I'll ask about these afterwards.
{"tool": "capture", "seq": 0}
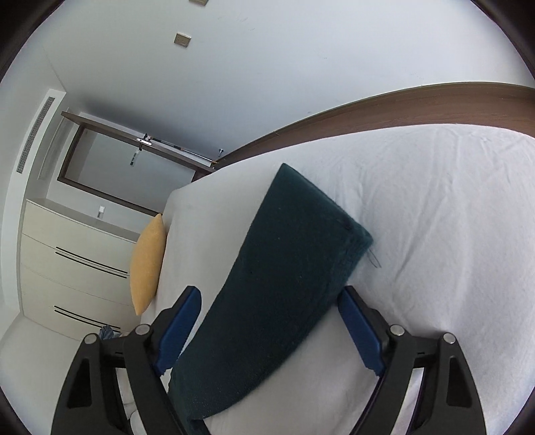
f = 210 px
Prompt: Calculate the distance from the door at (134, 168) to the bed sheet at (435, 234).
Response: 4.047 meters

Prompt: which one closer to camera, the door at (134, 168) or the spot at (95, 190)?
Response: the spot at (95, 190)

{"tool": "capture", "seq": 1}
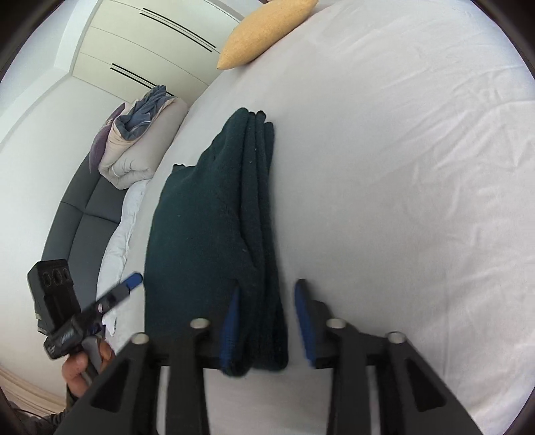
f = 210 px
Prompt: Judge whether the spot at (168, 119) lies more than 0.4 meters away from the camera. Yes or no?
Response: yes

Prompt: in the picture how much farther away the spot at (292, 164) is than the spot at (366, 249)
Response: 0.062 meters

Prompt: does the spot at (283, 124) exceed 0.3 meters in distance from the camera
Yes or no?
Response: no

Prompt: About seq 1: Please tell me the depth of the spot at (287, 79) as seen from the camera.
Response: 0.230 meters

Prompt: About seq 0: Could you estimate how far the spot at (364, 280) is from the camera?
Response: 0.107 meters

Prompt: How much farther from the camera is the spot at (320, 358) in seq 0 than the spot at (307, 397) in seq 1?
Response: 0.033 meters

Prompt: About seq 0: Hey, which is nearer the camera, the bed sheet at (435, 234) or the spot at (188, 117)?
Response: the bed sheet at (435, 234)

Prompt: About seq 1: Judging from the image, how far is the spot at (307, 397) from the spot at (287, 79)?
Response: 0.332 meters

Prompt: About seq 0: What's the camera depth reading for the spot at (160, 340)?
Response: 0.065 meters

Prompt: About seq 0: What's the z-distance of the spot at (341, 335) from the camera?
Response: 0.107 meters

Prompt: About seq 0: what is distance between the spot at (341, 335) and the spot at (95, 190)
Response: 2.914 meters

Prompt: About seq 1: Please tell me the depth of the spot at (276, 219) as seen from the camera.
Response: 0.145 meters

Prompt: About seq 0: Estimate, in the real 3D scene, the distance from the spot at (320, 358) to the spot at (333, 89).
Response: 1.188 meters

